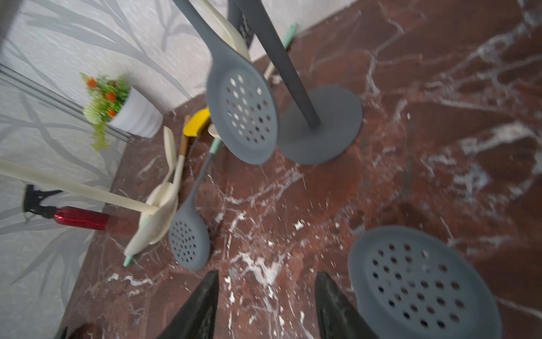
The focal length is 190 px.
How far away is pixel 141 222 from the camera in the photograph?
47.5cm

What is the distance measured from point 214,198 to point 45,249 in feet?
2.036

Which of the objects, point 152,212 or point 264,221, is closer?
point 264,221

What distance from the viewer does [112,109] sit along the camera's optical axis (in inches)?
21.32

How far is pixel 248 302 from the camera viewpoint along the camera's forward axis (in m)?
0.267

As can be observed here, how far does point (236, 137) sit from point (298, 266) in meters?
0.174

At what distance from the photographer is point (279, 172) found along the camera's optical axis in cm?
32.0

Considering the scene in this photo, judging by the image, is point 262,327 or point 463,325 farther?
point 262,327

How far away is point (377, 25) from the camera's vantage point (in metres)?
0.326

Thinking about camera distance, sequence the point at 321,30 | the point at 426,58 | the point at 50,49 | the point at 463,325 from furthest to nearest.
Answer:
the point at 50,49
the point at 321,30
the point at 426,58
the point at 463,325

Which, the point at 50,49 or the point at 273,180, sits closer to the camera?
the point at 273,180

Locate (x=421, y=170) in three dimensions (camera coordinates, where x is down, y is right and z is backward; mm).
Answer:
(0, 180, -219)

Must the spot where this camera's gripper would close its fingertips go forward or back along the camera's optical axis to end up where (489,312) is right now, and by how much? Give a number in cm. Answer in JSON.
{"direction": "forward", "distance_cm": 3.4}

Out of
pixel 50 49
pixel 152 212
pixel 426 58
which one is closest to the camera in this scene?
pixel 426 58

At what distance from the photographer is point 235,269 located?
29.7 centimetres

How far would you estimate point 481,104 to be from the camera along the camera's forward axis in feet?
0.696

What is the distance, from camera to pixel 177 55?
0.519 meters

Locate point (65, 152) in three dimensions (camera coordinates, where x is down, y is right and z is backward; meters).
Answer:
(-0.057, -0.683, -0.652)

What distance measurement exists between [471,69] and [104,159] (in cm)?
101.9

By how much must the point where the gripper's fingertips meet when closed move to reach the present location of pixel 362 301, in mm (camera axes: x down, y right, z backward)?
(74, 100, -100)

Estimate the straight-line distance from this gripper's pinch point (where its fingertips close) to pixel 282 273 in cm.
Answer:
18.2

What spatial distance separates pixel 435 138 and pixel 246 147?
0.222m

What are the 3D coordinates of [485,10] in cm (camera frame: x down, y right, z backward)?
(-19.3, 28.5, -24.6)

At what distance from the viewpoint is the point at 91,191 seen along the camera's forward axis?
1.165 feet

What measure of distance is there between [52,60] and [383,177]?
85.5cm

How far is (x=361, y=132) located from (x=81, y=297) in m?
0.770

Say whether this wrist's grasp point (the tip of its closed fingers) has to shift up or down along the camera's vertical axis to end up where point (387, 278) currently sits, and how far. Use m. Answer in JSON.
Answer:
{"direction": "down", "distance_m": 0.046}
